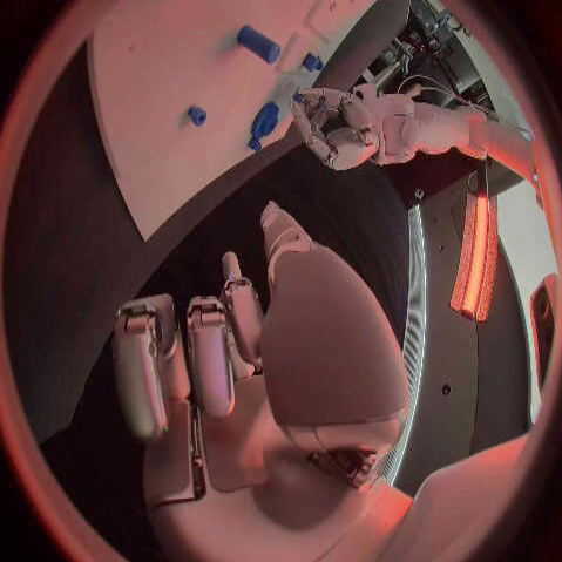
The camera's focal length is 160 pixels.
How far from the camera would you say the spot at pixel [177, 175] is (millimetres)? Close to 157 mm.
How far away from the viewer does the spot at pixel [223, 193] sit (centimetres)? Estimated at 32.8 cm.
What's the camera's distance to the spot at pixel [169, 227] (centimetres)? Depth: 23.5 cm.
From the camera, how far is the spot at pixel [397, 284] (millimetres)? Somewhere near 1644 mm.
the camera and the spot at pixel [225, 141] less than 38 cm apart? Yep.
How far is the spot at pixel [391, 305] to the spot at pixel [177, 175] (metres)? 1.919 m or so.
